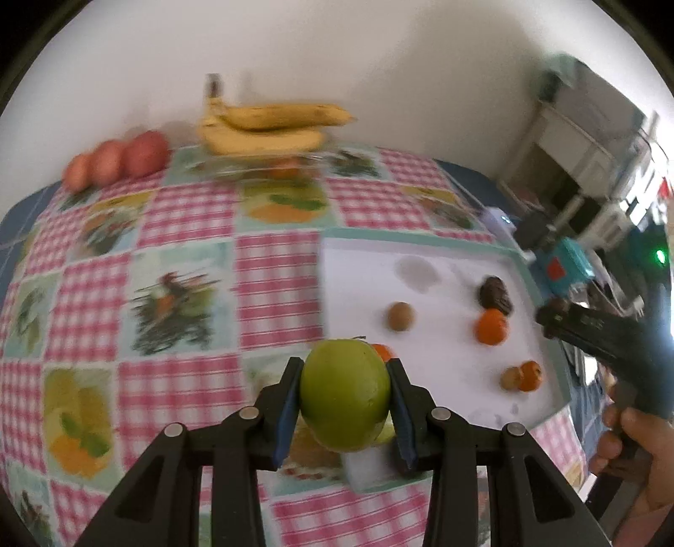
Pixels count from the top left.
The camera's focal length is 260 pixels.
* **the checked fruit-print cloth near column 126, row 295 depth value (millimetres):** 190
* **point column 385, row 295 camera range (millimetres):** 250
* **depth excess of the white tray near column 358, row 274 over point column 303, row 347 (millimetres):** 45
* **farther item, the green apple near column 343, row 394 vs point column 198, row 415:** point column 198, row 415
* **more distant: point column 535, row 323 or point column 178, row 278:** point column 535, row 323
* **3D dist the checked fruit-print cloth near column 126, row 295 to the white tray near column 358, row 274 (millimetres):** 239
* **point column 123, row 342 depth estimate (millimetres):** 169
* **camera depth of point column 209, row 309 (millimetres):** 208
